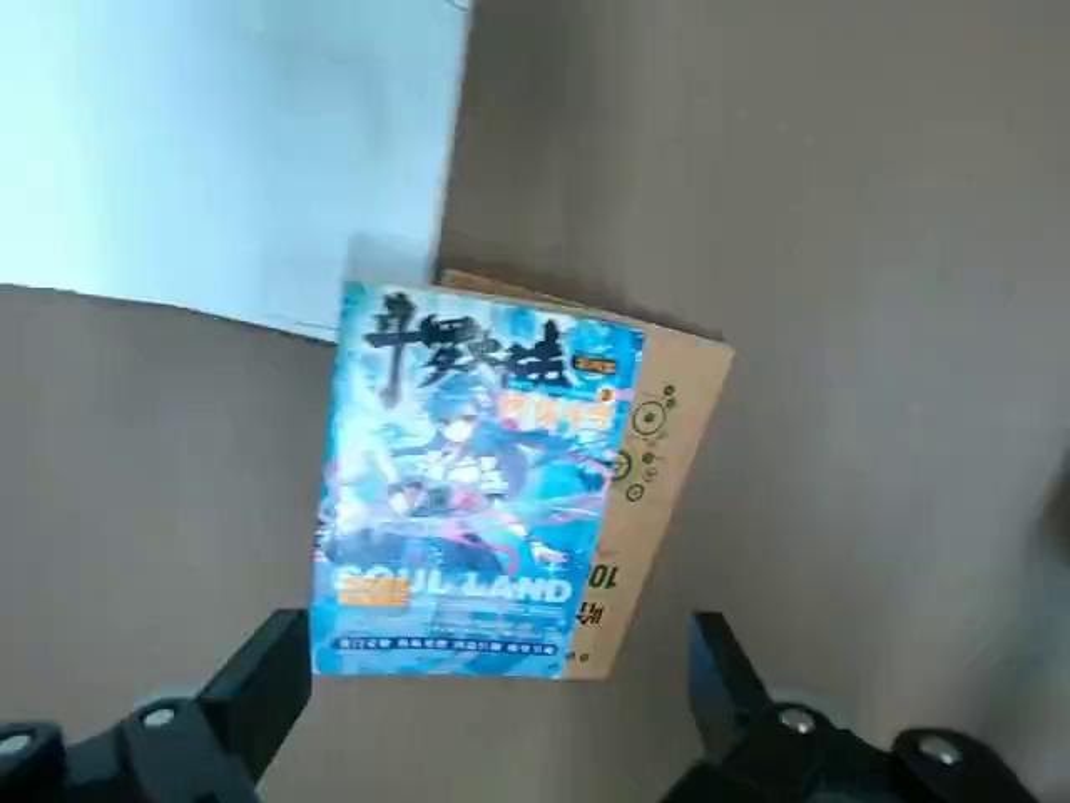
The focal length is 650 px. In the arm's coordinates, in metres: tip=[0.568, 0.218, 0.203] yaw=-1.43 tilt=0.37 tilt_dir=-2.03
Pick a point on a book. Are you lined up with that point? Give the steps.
Book: pixel (477, 485)
Where the gripper would land: (419, 409)
Error right in the image ≈ 0.026 m
Error up in the image ≈ -0.043 m
Image right, in the arm's axes = (cos(yaw), sin(yaw)) = (cos(-1.43), sin(-1.43)) = (0.140, -0.990)
Image up, in the arm's axes = (-sin(yaw), cos(yaw)) = (0.990, 0.140)
Move = error right × image right + error up × image up = 0.026 × (0.140, -0.990) + (-0.043) × (0.990, 0.140) = (-0.039, -0.032) m
Goal = tip + move = (0.568, 0.218) + (-0.039, -0.032) = (0.529, 0.186) m
Length of the move = √((-0.039)² + (-0.032)²) = 0.050 m
Lined up (within 0.02 m)? 0.050 ≥ 0.02, so no
